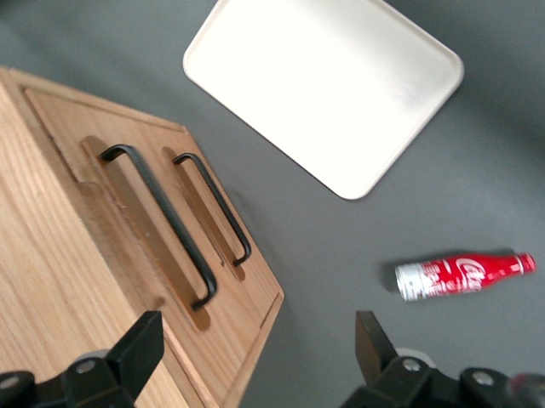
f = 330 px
the Coca-Cola bottle fingertip range:
17.5 inches.
